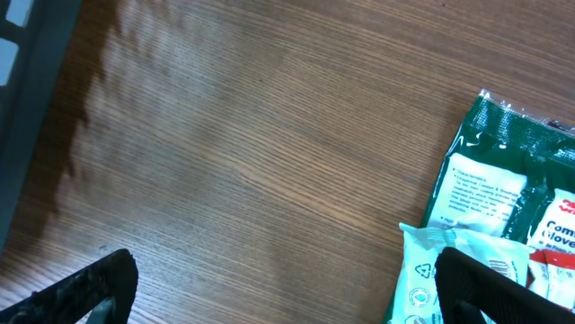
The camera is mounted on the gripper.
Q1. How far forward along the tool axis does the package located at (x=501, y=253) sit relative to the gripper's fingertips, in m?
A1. Approximately 0.070 metres

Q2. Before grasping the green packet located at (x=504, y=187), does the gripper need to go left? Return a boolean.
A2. False

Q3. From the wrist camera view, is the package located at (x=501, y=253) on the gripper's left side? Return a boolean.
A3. False

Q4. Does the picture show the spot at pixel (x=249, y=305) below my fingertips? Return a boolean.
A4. True

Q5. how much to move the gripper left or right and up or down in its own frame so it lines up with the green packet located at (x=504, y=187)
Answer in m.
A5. Right 0.150 metres; down 0.031 metres

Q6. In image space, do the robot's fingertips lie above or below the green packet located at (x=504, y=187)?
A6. Below

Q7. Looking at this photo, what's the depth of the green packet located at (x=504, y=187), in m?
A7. Approximately 0.199 metres

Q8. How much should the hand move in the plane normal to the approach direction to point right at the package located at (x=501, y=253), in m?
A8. Right 0.137 metres; down 0.061 metres

